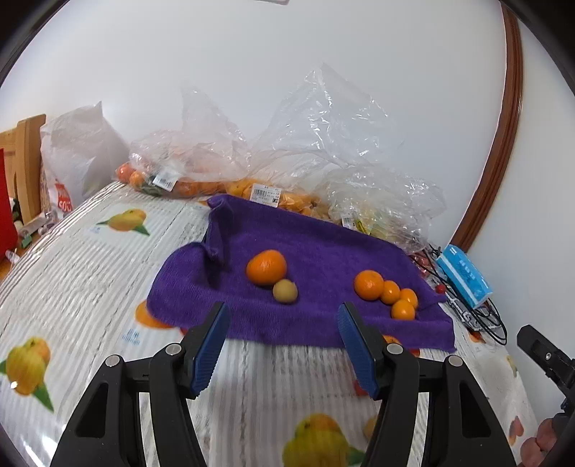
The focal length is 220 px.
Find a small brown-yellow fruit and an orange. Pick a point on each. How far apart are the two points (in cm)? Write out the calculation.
Small brown-yellow fruit: pixel (284, 291), depth: about 22.1 cm
Orange: pixel (266, 268), depth: about 22.1 cm
Difference across the image: about 2.9 cm
Depth difference = 22.1 - 22.1 = 0.0 cm
Total distance = sqrt(difference across the image^2 + depth difference^2) = sqrt(2.9^2 + 0.0^2) = 2.9 cm
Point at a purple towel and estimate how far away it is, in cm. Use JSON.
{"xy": [324, 255], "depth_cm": 34.2}
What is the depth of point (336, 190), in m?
0.379
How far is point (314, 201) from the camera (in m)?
0.419
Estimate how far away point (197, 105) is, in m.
0.254
